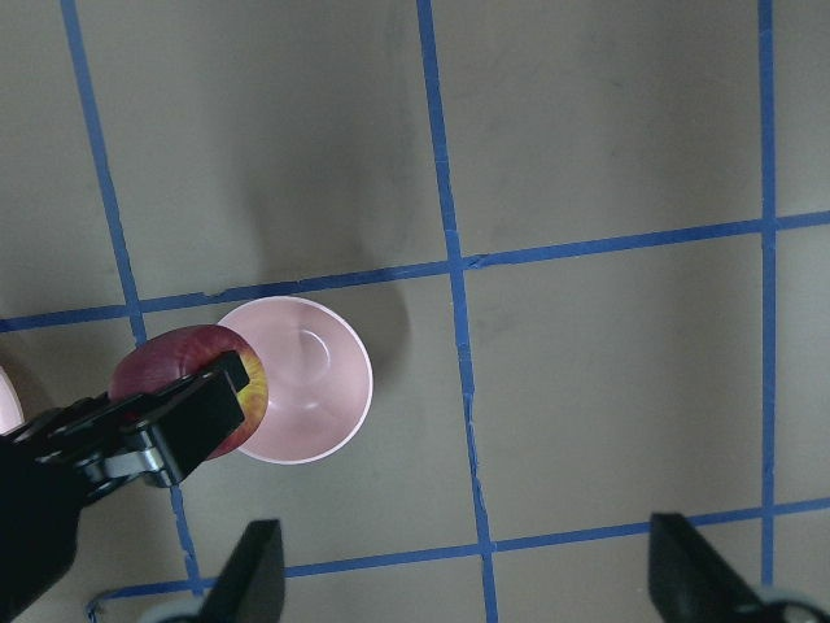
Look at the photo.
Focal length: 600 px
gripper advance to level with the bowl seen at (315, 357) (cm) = 30.0
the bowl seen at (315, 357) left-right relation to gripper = left
